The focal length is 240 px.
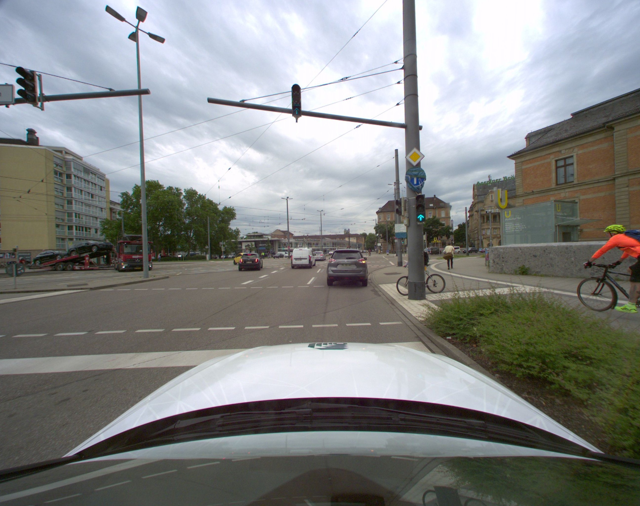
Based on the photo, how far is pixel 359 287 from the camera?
10526 mm

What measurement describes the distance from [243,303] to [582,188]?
98.0ft

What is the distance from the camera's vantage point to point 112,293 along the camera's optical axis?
9.48 metres

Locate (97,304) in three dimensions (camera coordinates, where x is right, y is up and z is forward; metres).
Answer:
(-6.76, -1.55, 7.43)

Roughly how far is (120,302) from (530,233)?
23743mm

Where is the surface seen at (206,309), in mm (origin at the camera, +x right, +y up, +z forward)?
(-3090, -1512, 6584)

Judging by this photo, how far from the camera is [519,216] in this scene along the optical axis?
58.0ft

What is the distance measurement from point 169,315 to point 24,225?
66.4 meters

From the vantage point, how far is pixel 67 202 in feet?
171

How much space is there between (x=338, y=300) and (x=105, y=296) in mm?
8481

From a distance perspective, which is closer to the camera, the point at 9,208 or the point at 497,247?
the point at 497,247

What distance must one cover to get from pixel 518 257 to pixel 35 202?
7365 centimetres

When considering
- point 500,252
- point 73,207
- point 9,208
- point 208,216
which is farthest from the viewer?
point 208,216

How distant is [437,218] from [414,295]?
245 ft

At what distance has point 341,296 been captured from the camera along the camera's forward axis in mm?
8385

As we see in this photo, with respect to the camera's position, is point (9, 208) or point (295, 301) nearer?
point (295, 301)

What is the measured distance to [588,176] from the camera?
20527mm

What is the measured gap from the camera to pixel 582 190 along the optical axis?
2090 centimetres

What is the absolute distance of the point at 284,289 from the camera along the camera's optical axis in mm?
10091

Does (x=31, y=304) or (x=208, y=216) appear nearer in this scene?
(x=31, y=304)

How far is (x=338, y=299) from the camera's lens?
7.70m

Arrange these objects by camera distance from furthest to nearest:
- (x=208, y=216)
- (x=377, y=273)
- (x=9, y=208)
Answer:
(x=208, y=216), (x=9, y=208), (x=377, y=273)

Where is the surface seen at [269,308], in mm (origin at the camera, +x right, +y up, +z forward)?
(-1398, -1499, 6624)
